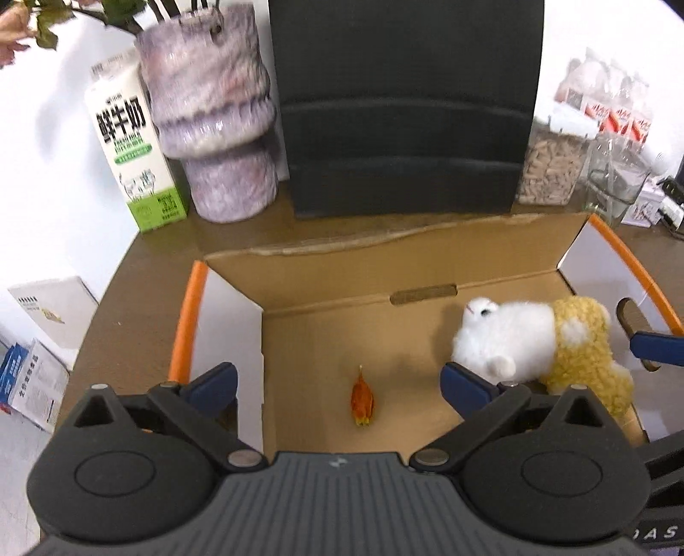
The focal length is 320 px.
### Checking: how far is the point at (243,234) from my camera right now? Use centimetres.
Roughly 34.0cm

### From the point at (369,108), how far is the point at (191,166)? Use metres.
Roughly 0.196m

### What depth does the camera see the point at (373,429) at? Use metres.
Roughly 0.190m

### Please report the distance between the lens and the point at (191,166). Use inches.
Roughly 12.0in

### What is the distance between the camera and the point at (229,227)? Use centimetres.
Roughly 35.1cm

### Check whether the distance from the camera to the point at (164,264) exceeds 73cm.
No

